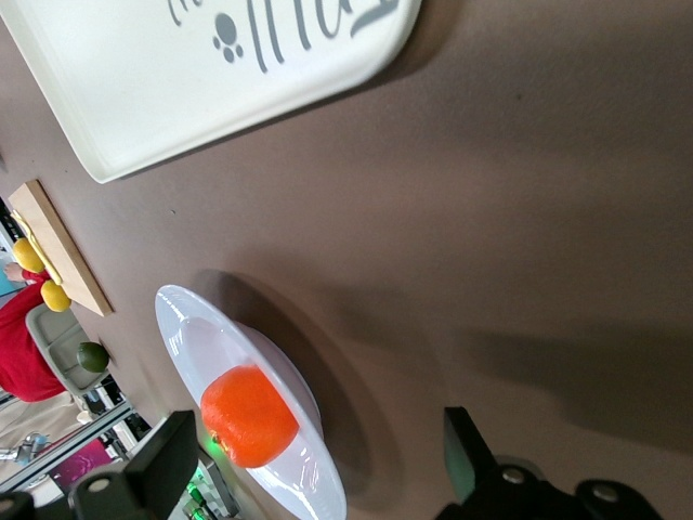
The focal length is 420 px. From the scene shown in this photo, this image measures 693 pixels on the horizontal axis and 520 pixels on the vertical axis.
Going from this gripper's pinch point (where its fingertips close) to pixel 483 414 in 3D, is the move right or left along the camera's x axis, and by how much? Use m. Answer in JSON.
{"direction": "right", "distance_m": 0.070}

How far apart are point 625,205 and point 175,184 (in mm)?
271

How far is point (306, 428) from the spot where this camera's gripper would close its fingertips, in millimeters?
81

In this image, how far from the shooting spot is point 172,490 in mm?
128

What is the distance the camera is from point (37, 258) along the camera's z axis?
0.96 metres

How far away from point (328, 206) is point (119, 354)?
0.90 meters

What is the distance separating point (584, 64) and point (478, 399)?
134mm

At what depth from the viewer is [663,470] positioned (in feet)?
0.45

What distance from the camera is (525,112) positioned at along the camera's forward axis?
114 millimetres

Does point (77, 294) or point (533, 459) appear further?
point (77, 294)

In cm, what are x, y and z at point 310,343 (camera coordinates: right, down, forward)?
(-2.5, 5.2, 26.5)

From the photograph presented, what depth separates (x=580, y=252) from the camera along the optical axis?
12.2 cm

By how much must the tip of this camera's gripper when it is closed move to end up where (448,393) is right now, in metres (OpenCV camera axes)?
(0.057, 0.001, 0.029)

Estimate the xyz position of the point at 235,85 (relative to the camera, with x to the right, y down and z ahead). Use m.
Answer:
(-0.052, -0.081, 0.192)

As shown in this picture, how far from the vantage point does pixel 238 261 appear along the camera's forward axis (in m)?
0.28

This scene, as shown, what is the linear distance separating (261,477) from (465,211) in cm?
33.7

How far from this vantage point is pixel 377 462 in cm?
27.7

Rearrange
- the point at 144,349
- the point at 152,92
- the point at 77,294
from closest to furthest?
1. the point at 152,92
2. the point at 144,349
3. the point at 77,294

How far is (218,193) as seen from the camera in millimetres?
257

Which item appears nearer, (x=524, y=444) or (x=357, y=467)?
(x=524, y=444)

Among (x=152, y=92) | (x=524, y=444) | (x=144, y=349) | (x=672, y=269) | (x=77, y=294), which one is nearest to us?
(x=672, y=269)

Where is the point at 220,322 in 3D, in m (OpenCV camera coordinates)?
(-0.079, 0.037, 0.257)

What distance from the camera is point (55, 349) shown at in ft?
5.81

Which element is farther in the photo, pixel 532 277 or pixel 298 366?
pixel 298 366

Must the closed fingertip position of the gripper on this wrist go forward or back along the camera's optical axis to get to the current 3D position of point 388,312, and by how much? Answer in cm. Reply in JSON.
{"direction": "forward", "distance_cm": 3.3}

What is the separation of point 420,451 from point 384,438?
0.03m
